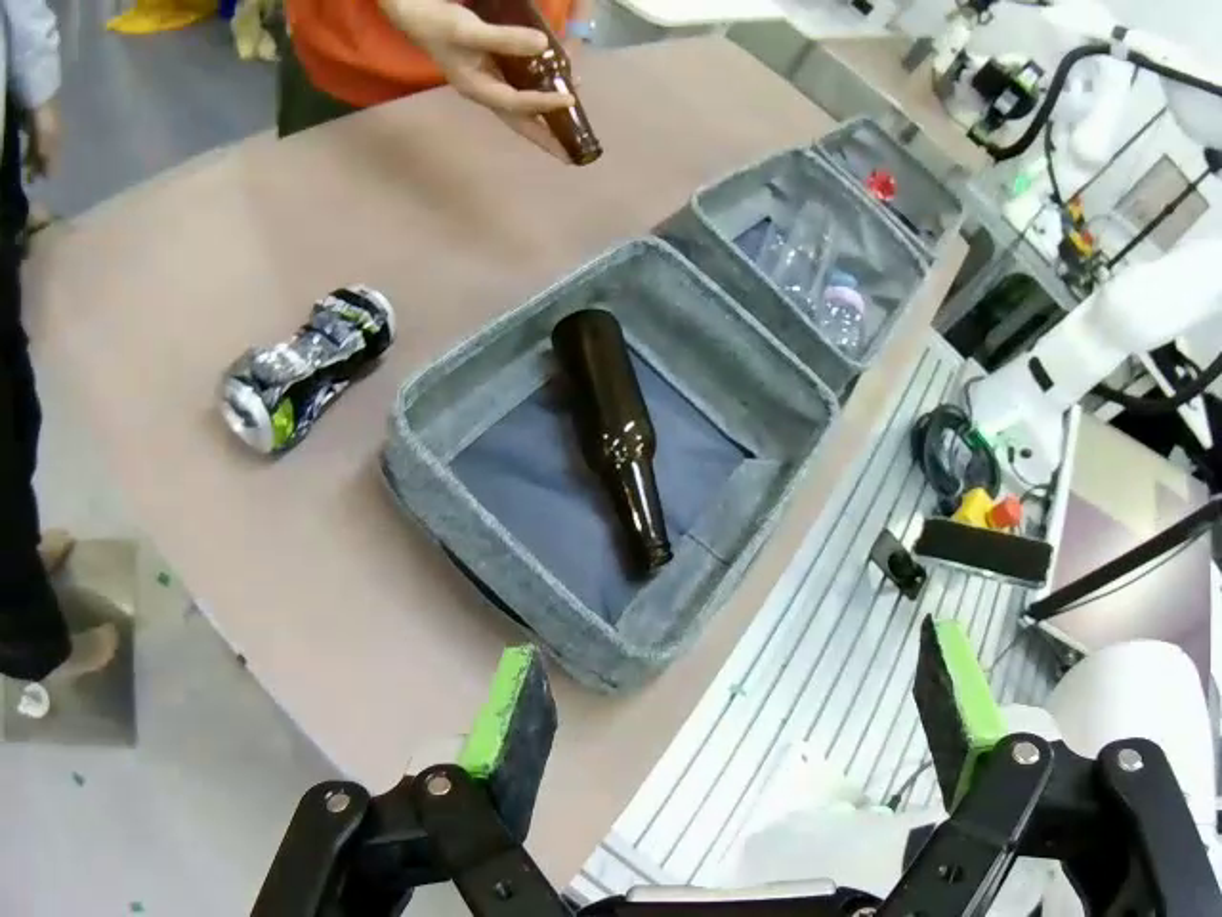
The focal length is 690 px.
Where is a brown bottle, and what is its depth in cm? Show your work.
Location: (617, 434)
Endpoints: (579, 311), (656, 567)
Span in the image = √((656 − 579)² + (567 − 311)²) = 267 px
Actual span ≈ 19.6 cm
Depth = focal length × actual span ÷ span in the image = 690 × 19.6 ÷ 267 = 50.7 cm
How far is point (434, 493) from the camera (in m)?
0.375
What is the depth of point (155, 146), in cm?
162.5
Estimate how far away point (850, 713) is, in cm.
66.4
